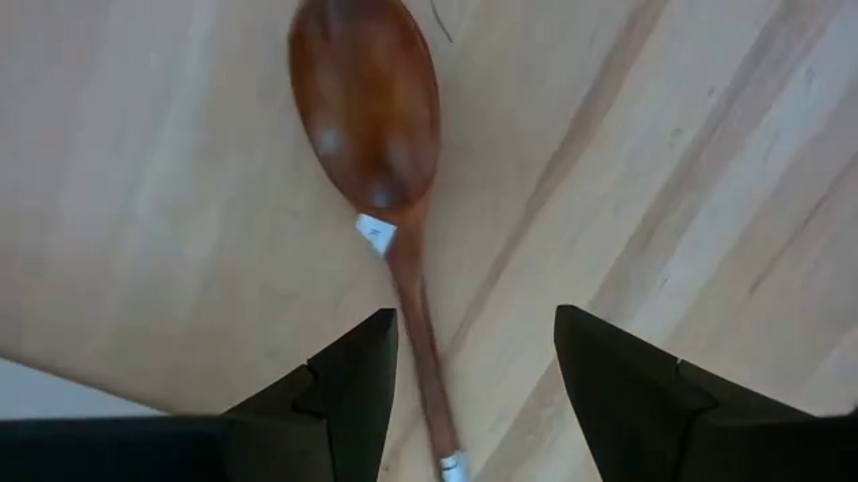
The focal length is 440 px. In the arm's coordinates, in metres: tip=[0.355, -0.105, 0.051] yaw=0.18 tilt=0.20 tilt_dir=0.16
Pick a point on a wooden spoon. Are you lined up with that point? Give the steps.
Wooden spoon: pixel (365, 86)
Spot straight below the gripper: (428, 244)
Error right in the picture ~ -0.021 m
Error up in the picture ~ 0.056 m
Picture right, in the arm's axes = (cos(yaw), sin(yaw)) = (cos(0.18), sin(0.18)) = (0.984, 0.179)
Picture up, in the arm's axes = (-sin(yaw), cos(yaw)) = (-0.179, 0.984)
Move = error right * picture right + error up * picture up = -0.021 * (0.984, 0.179) + 0.056 * (-0.179, 0.984) = (-0.031, 0.051) m
Goal = tip + move = (0.355, -0.105) + (-0.031, 0.051) = (0.324, -0.054) m
Distance to move = sqrt((-0.031)**2 + 0.051**2) = 0.060 m
Lined up (within 0.02 m)? 0.060 >= 0.02, so no
